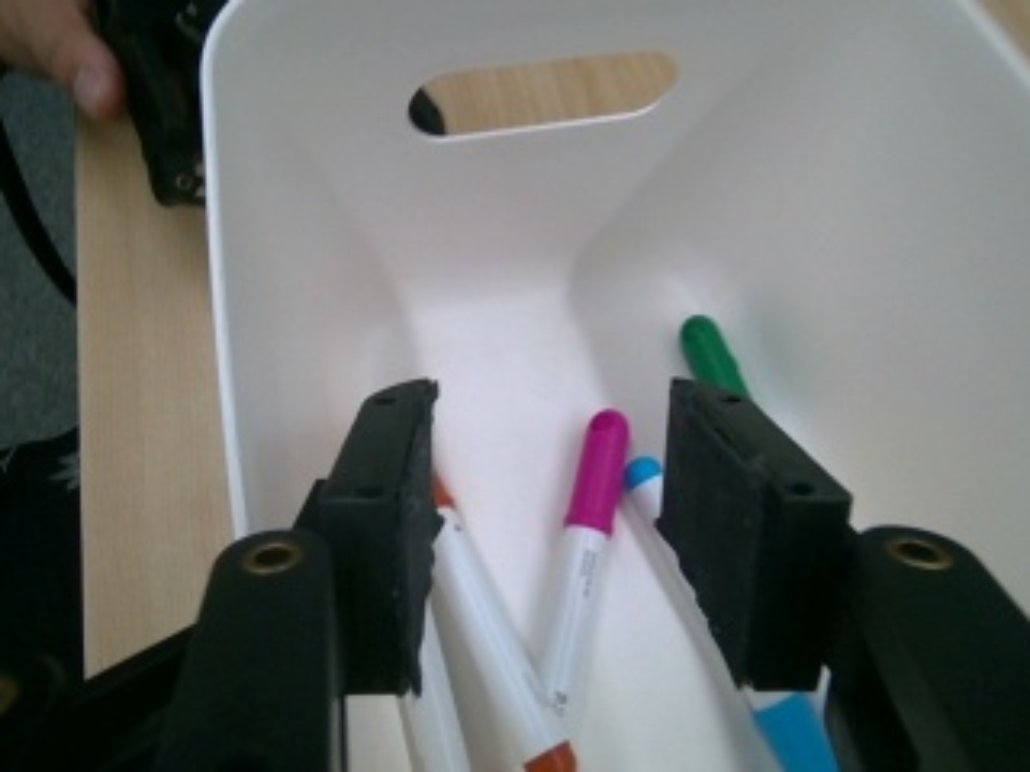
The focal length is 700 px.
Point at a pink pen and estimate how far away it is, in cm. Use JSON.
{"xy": [593, 503], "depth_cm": 24.3}
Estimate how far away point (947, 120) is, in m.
0.178
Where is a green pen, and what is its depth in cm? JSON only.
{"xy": [706, 355], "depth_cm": 26.7}
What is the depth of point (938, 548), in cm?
6.7
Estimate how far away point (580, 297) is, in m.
0.287
